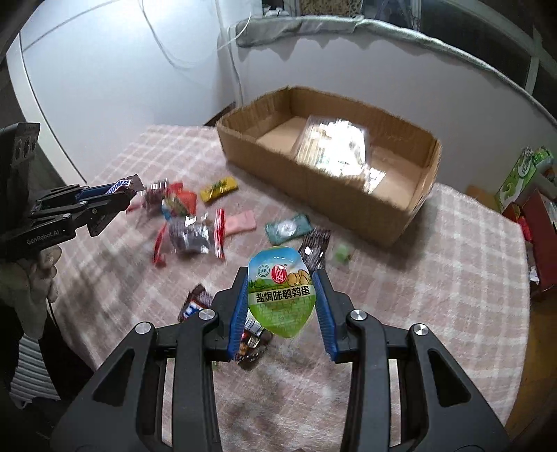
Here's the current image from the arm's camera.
What's the camera depth reading for the spot at pixel (425, 274)?
=> about 175 mm
What's the camera depth reading for the spot at pixel (307, 168)?
=> about 185 mm
What's the camera depth reading for the spot at pixel (460, 198)?
=> about 224 mm
What's the camera depth reading for the spot at pixel (373, 92)?
=> about 519 mm
What's the camera depth reading for the spot at pixel (312, 254)?
=> about 193 mm
